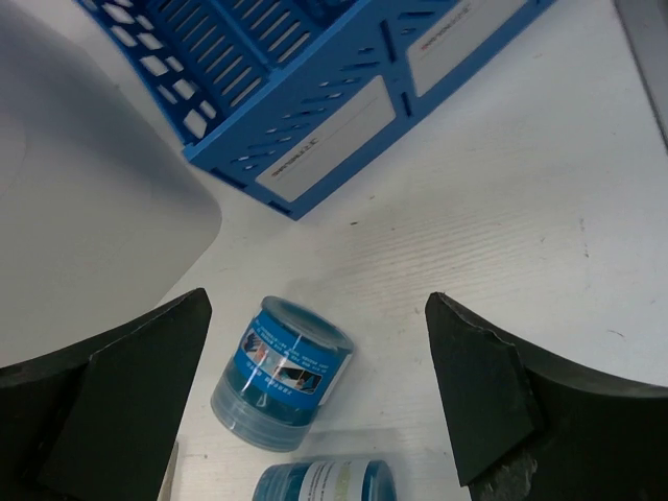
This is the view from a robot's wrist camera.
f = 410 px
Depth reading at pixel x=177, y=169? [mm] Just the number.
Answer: 308
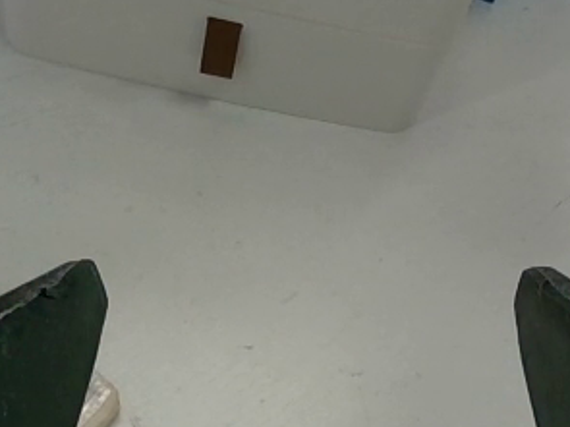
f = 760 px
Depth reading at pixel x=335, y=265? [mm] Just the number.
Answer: 427
